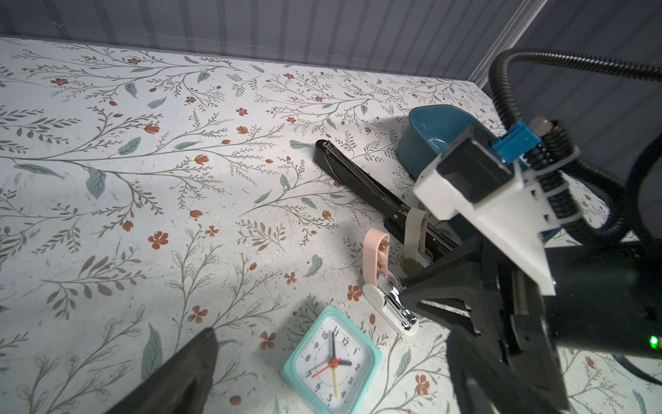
In a depth map from this camera where larger values mean farther, would the mint alarm clock at pixel column 333, row 361 have a larger value than the long black stapler at pixel column 357, row 180? no
Reading the image from its top edge downward, does the mint alarm clock at pixel column 333, row 361 come after the beige stapler at pixel column 416, row 230? yes
In a depth visualization where nearer surfaces are drawn brighter, which would appear darker, the long black stapler at pixel column 357, row 180 or the mint alarm clock at pixel column 333, row 361? the long black stapler
